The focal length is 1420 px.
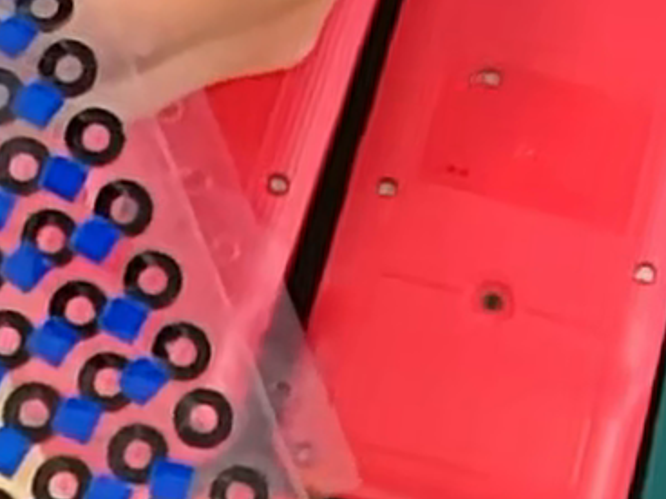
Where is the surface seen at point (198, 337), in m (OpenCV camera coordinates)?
(-0.017, 0.011, 0.186)

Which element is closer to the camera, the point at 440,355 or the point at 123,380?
the point at 123,380

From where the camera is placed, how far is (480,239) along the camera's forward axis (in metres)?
0.255

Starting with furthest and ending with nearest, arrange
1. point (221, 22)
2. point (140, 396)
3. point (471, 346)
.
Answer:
point (471, 346) → point (221, 22) → point (140, 396)

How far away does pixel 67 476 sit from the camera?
0.185 m

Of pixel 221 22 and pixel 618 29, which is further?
pixel 618 29

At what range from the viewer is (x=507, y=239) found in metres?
0.255

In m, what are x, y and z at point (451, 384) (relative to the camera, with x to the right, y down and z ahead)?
(0.021, 0.024, 0.249)

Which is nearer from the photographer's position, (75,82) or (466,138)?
(75,82)

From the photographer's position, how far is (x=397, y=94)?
0.261 m

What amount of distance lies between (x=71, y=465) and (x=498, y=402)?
0.287 feet

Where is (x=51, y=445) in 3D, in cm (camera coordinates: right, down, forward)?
(-3.6, 2.5, 18.5)

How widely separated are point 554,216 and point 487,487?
50 mm

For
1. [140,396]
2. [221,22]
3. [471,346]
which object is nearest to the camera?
[140,396]

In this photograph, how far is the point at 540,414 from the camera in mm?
246

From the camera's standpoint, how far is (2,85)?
0.619ft

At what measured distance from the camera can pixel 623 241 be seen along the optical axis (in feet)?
0.840

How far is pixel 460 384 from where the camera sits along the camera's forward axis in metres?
0.249

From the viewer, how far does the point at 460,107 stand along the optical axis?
0.853ft

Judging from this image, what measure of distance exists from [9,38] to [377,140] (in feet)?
0.285

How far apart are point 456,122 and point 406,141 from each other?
0.033 feet

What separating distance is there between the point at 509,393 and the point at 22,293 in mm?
95
